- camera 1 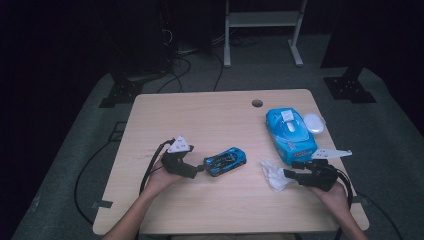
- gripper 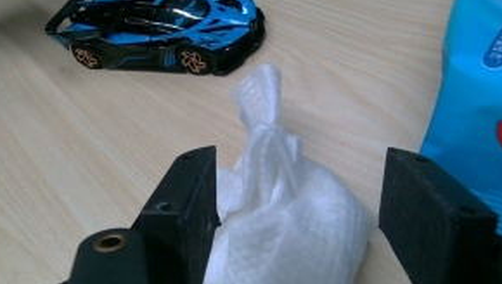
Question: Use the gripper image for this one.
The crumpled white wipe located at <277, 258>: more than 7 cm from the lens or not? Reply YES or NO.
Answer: YES

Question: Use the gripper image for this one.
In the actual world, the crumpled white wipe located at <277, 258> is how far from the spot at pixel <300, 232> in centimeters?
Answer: ~1.1 cm

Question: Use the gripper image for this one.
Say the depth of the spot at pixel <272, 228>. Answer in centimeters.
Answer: Depth: 11.3 cm.

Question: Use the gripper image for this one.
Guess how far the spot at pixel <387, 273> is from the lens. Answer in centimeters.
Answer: The depth is 13.8 cm.

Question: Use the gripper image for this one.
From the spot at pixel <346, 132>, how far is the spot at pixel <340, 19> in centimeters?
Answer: I'd say 9.4 cm.

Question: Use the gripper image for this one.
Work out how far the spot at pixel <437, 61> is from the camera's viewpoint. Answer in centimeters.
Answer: 19.7 cm, roughly.

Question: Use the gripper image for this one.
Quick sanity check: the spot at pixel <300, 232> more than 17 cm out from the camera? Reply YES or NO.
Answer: NO

